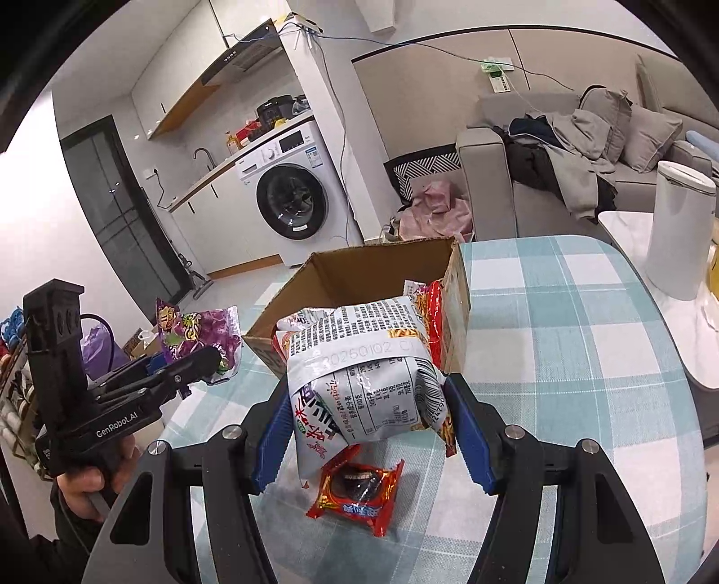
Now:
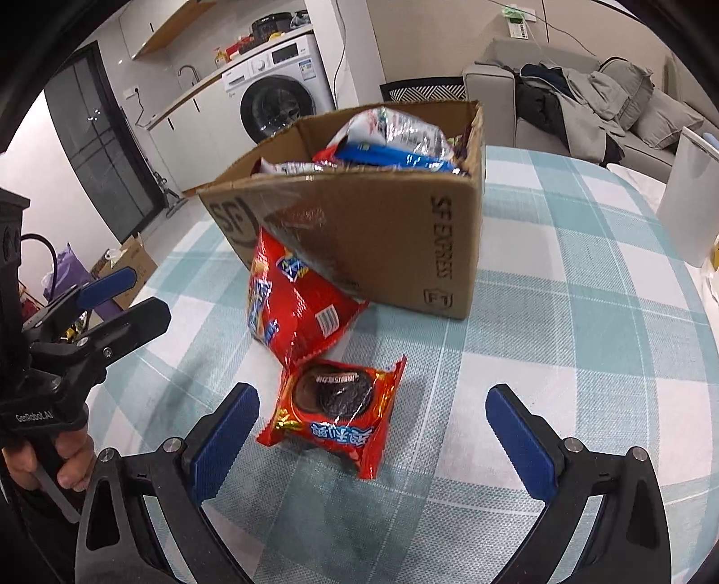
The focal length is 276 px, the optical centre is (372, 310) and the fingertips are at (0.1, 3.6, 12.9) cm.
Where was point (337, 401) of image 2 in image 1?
[359, 490]
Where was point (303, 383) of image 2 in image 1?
[336, 480]
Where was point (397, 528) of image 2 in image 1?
[401, 568]
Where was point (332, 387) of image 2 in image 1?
[355, 481]
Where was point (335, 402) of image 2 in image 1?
[357, 491]
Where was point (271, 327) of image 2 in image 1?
[312, 445]
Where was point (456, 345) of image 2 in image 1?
[442, 447]
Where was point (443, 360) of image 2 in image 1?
[432, 458]
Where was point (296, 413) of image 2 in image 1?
[332, 498]
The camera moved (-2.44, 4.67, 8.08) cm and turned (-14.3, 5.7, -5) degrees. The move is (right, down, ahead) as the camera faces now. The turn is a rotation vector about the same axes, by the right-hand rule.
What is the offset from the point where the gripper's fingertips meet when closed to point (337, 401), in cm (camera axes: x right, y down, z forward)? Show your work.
Same point in image 1: (359, 490)
Lens distortion: too large to triangulate
Estimated depth ≈ 14.1 cm
Right of the camera ≈ -1.8 cm
Down from the camera ≈ 4.8 cm
From the fingertips = (right, down, depth) - fingertips = (-1.8, 4.8, 14.1) - (0.1, 3.6, 12.9) = (-1.9, 1.2, 1.2) cm
Is that point where the fingertips would close? maybe
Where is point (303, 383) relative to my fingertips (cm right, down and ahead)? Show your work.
Same point in image 1: (336, 480)
Lens distortion: too large to triangulate
Estimated depth ≈ 15.3 cm
Right of the camera ≈ -4.0 cm
Down from the camera ≈ 4.2 cm
From the fingertips = (right, down, depth) - fingertips = (-4.0, 4.2, 15.3) - (0.1, 3.6, 12.9) = (-4.1, 0.6, 2.4) cm
Is that point where the fingertips would close? no
